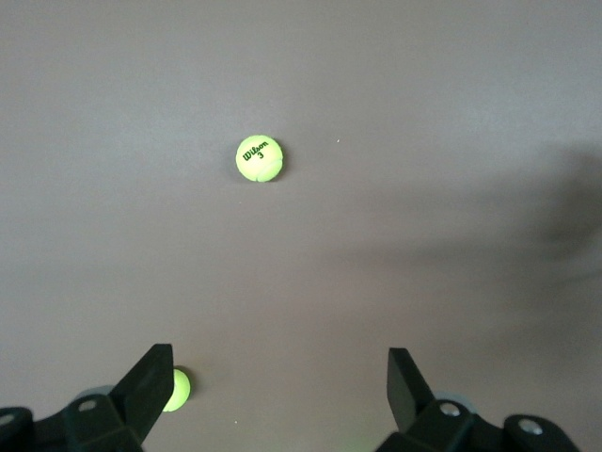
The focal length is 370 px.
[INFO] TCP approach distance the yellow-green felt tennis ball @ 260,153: 36.3 centimeters
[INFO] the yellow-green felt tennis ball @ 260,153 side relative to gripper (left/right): left
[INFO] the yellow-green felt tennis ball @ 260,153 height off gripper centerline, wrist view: 13.9 centimeters up
